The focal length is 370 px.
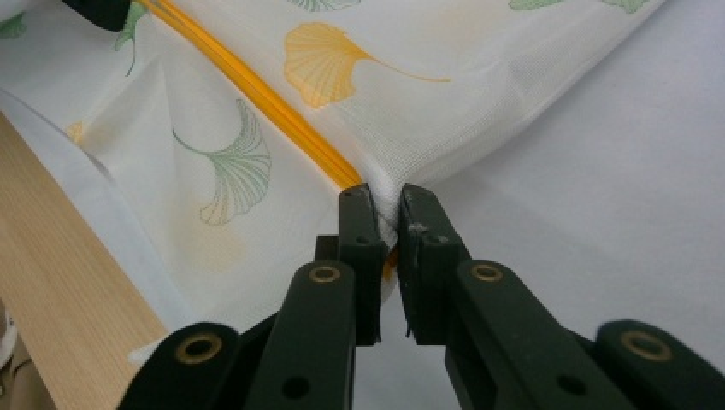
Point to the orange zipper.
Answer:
[255, 91]

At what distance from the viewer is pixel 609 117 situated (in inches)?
5.99

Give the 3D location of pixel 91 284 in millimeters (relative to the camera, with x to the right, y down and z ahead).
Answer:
(-150, 44, 205)

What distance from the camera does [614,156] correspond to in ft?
0.478

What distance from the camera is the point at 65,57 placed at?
26.7 cm

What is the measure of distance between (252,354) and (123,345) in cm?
16.6

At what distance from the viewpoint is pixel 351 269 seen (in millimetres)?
73

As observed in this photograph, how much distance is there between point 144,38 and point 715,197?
307 mm

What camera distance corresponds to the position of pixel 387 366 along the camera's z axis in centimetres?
13.5

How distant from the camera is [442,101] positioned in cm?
14.3

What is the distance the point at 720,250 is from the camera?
0.409 feet

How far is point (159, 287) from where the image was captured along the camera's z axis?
0.586 ft

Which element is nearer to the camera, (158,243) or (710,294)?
(710,294)

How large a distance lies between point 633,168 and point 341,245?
128 mm

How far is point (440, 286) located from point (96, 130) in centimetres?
24.0

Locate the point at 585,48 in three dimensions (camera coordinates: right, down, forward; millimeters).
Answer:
(95, -66, 157)

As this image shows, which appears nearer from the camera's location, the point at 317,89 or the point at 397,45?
the point at 317,89

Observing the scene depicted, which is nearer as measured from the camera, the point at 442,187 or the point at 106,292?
the point at 442,187
